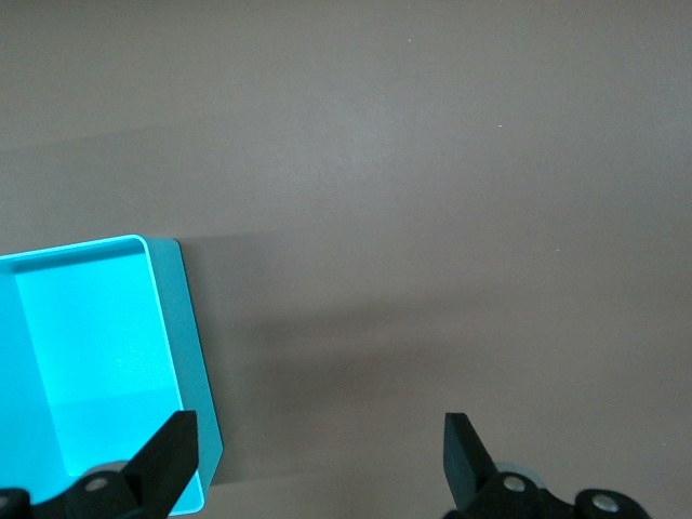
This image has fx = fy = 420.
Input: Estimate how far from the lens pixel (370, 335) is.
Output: 55.1 centimeters
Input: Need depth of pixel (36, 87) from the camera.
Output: 51.4 centimeters
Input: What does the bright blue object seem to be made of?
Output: Plastic
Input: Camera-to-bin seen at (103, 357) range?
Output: 55.5 centimeters
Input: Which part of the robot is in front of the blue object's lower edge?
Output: The left black gripper finger
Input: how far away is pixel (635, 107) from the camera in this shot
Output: 51.4 centimeters
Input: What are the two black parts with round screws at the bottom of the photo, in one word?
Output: Gripper
